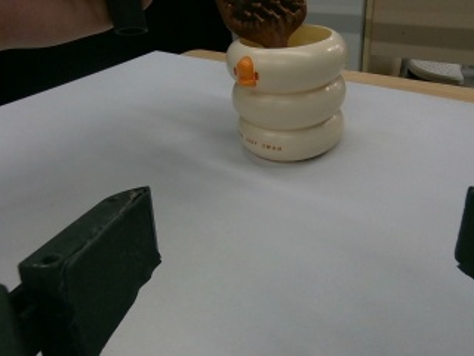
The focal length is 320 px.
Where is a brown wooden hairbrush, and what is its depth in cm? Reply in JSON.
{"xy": [262, 20], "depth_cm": 26.7}
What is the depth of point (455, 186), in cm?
25.2
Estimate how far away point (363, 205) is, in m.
0.243
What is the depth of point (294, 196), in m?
0.258
